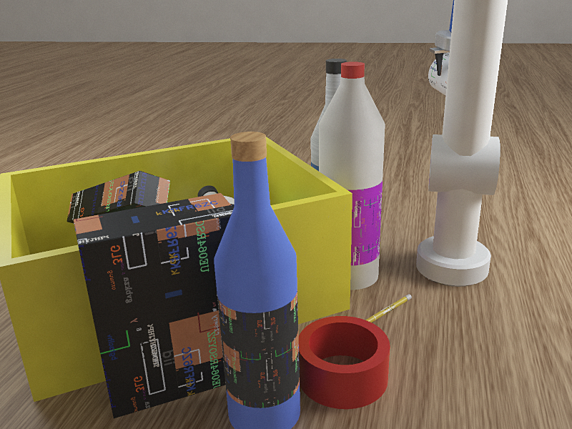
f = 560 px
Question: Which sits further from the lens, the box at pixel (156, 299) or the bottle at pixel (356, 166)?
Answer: From the camera's viewpoint, the farther of the bottle at pixel (356, 166) and the box at pixel (156, 299) is the bottle.

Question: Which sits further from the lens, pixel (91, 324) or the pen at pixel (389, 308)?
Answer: From the camera's viewpoint, the farther of the pen at pixel (389, 308) and pixel (91, 324) is the pen at pixel (389, 308).

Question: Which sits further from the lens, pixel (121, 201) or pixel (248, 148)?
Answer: From the camera's viewpoint, the farther of pixel (248, 148) and pixel (121, 201) is pixel (121, 201).

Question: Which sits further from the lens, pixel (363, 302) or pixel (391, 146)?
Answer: From the camera's viewpoint, the farther of pixel (391, 146) and pixel (363, 302) is pixel (391, 146).

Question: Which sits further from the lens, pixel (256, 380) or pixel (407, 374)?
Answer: From the camera's viewpoint, the farther of pixel (407, 374) and pixel (256, 380) is pixel (407, 374).

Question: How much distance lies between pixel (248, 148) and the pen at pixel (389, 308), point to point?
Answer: The actual distance between pixel (248, 148) and the pen at pixel (389, 308) is close to 38.1 cm.

